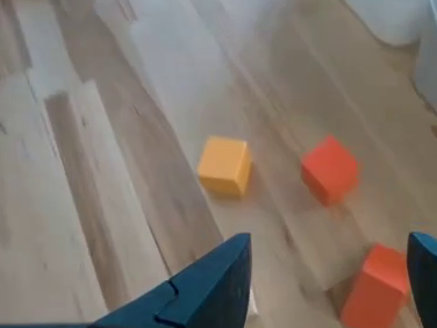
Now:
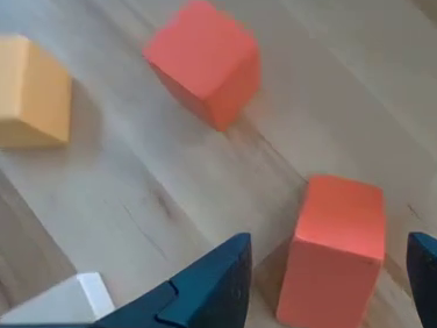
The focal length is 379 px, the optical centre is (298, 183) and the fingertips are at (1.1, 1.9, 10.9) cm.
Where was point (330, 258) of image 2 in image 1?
[379, 285]
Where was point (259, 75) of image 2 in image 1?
[356, 181]
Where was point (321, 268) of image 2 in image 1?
[373, 290]
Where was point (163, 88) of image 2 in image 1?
[300, 179]
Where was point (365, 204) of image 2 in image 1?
[402, 263]
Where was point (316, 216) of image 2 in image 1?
[375, 261]
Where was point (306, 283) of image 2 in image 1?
[363, 298]
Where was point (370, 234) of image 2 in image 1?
[402, 278]
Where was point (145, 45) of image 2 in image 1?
[301, 155]
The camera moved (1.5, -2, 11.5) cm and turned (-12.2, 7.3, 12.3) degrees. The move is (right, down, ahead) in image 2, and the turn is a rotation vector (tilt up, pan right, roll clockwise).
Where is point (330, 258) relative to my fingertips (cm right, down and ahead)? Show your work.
In image 1: (379, 285)
Lens distortion: small
Without the rotation = (379, 285) rotated by (12.2, -7.3, -12.3) degrees = (339, 188)
Disparity in y = 188 - 258 = -70 px
Pixels from centre = 188 - 183 = 5 px
Depth = (focal length * move down - pixels from centre * move ahead) / disparity = (379 * (-2) - 5 * 11.5) / (-70) = (-758 - 57.5) / (-70) = -815.5 / (-70) = 11.7 cm
Right of the camera = (x - centre x) * depth / focal length = (330 - 298) * 11.7 / 379 = 1.0 cm
Down from the camera = (y - centre y) * depth / focal length = (258 - 183) * 11.7 / 379 = 2.3 cm
Offset = (right, down, depth) - fingertips = (1.0, 2.3, 11.7) - (1.1, 1.9, 10.9) = (-0.1, 0.4, 0.8) cm
If I closed now, would that point be between the fingertips? maybe
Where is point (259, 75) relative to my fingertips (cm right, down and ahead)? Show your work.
In image 1: (356, 181)
Lens distortion: small
Without the rotation = (356, 181) rotated by (12.2, -7.3, -12.3) degrees = (298, 93)
Disparity in x = 298 - 259 = 39 px
Pixels from centre = 298 - 298 = 0 px
Depth = (focal length * move right - pixels from centre * move ahead) / disparity = (379 * 1.5 - 0 * 11.5) / 39 = (568.5 - 0) / 39 = 568.5 / 39 = 14.6 cm
Right of the camera = (x - centre x) * depth / focal length = (259 - 298) * 14.6 / 379 = -1.5 cm
Down from the camera = (y - centre y) * depth / focal length = (75 - 183) * 14.6 / 379 = -4.2 cm
Offset = (right, down, depth) - fingertips = (-1.5, -4.2, 14.6) - (1.1, 1.9, 10.9) = (-2.6, -6.1, 3.7) cm
If I closed now, would that point be between the fingertips? no
